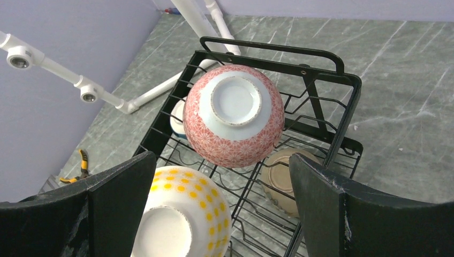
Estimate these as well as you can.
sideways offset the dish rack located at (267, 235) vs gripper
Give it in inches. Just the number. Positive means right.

+2.8

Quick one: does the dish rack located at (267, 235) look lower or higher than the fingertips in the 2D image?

lower

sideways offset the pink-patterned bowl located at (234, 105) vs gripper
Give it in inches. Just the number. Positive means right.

+0.3

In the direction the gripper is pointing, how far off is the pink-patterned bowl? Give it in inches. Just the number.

2.8

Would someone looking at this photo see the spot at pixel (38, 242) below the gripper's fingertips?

yes

